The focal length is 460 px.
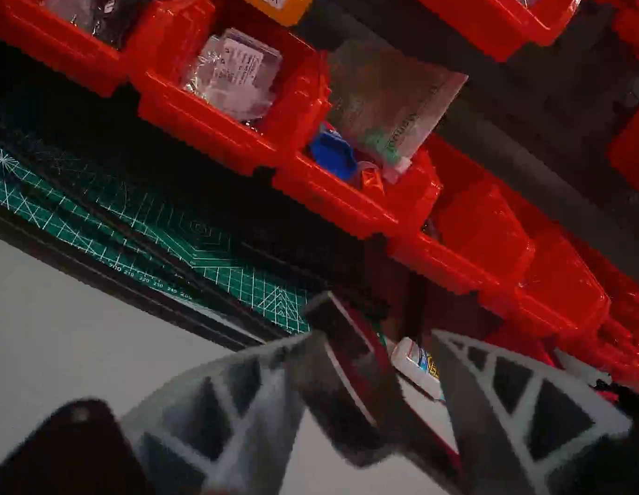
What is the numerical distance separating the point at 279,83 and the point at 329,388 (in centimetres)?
29.9

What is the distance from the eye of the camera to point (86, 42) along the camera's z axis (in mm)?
249

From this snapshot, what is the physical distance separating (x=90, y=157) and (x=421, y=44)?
315mm

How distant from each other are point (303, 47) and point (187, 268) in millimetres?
207

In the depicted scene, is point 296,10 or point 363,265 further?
point 363,265

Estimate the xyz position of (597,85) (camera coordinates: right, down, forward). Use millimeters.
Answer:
(299, -174, 437)

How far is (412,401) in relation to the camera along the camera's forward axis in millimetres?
372

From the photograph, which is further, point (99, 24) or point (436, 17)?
point (436, 17)

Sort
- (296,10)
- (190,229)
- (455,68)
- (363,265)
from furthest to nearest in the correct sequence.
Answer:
(363,265)
(455,68)
(190,229)
(296,10)

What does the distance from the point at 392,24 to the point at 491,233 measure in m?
0.22

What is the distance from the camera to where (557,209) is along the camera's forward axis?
528mm

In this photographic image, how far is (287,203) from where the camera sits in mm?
498

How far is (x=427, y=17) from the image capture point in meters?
0.40

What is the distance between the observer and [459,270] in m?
0.34

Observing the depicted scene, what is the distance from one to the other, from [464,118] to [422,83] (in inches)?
5.59

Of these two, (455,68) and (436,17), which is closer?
(436,17)

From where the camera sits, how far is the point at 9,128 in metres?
0.33

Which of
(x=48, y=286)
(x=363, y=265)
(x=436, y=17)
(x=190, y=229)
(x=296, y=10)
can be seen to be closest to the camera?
(x=48, y=286)

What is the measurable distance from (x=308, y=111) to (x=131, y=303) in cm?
16.3

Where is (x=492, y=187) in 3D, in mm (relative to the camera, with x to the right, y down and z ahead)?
(165, -56, 418)

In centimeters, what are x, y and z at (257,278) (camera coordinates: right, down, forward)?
(-5.1, 2.6, 37.9)

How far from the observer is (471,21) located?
0.28m

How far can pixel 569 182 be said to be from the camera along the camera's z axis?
19.93 inches
